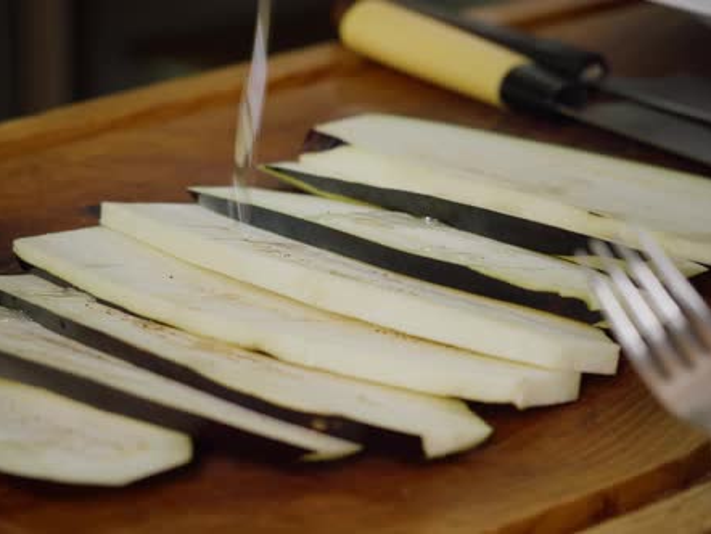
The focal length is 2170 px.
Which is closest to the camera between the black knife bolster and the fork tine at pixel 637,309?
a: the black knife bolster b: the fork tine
b
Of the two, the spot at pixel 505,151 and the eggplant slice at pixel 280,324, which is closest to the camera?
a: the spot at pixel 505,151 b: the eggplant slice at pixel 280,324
b
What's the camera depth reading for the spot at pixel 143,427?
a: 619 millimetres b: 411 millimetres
a
